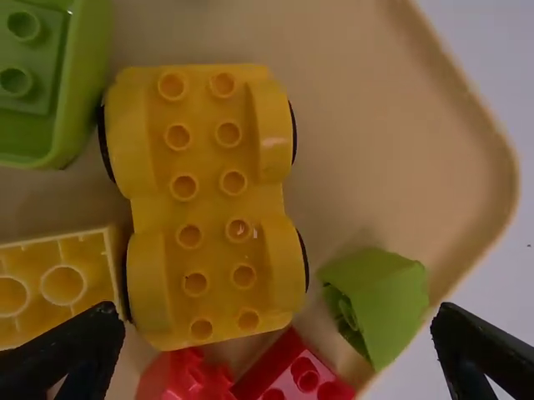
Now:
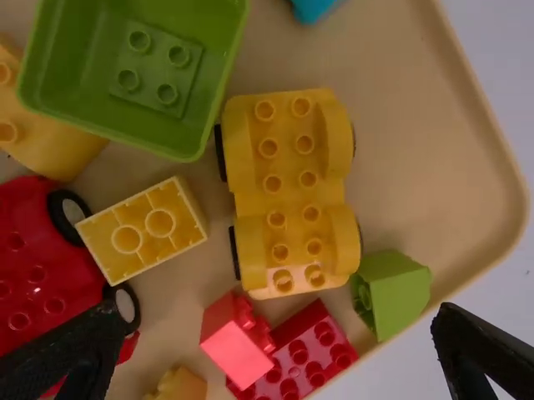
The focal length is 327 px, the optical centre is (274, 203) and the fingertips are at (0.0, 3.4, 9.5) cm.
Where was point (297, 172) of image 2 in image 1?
[218, 172]
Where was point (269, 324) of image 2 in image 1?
[230, 376]
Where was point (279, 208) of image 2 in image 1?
[193, 220]
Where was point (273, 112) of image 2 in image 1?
[184, 88]
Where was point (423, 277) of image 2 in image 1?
[414, 276]
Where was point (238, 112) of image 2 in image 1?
[130, 87]
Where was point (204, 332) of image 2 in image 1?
out of view
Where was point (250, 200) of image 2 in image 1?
[151, 208]
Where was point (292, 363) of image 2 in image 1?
out of view
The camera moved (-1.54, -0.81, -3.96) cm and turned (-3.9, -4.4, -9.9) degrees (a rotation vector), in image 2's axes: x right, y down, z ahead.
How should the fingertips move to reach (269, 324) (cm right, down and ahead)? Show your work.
In image 1: (230, 376)
Lens distortion: small
Corrected for the turn = (230, 376) rotated by (3.9, 4.4, 9.9) degrees = (230, 339)
Shift in x = 230 - 269 = -39 px
Pixels from centre = 230 - 274 = -44 px
Depth = (focal length * move right - pixels from centre * move ahead) / shift = (327 * (-1.54) - (-44) * (-3.96)) / (-39) = (-503.58 - 174.24) / (-39) = -677.82 / (-39) = 17.4 cm
Right of the camera = (x - centre x) * depth / focal length = (269 - 274) * 17.4 / 327 = -0.3 cm
Down from the camera = (y - centre y) * depth / focal length = (324 - 203) * 17.4 / 327 = 6.4 cm
From the fingertips = (right, down, depth) - fingertips = (-0.3, 6.4, 17.4) - (0.0, 3.4, 9.5) = (-0.3, 3.0, 7.9) cm
Between the fingers? no
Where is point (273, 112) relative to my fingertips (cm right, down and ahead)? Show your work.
In image 1: (184, 88)
Lens distortion: small
Corrected for the turn = (184, 88) rotated by (3.9, 4.4, 9.9) degrees = (231, 53)
Shift in y = 53 - 112 = -59 px
Pixels from centre = 53 - 203 = -150 px
Depth = (focal length * move down - pixels from centre * move ahead) / shift = (327 * (-0.81) - (-150) * (-3.96)) / (-59) = (-264.87 - 594) / (-59) = -858.87 / (-59) = 14.6 cm
Right of the camera = (x - centre x) * depth / focal length = (273 - 274) * 14.6 / 327 = 0.0 cm
Down from the camera = (y - centre y) * depth / focal length = (112 - 203) * 14.6 / 327 = -4.1 cm
From the fingertips = (right, down, depth) - fingertips = (0.0, -4.1, 14.6) - (0.0, 3.4, 9.5) = (0.0, -7.5, 5.1) cm
Between the fingers? no
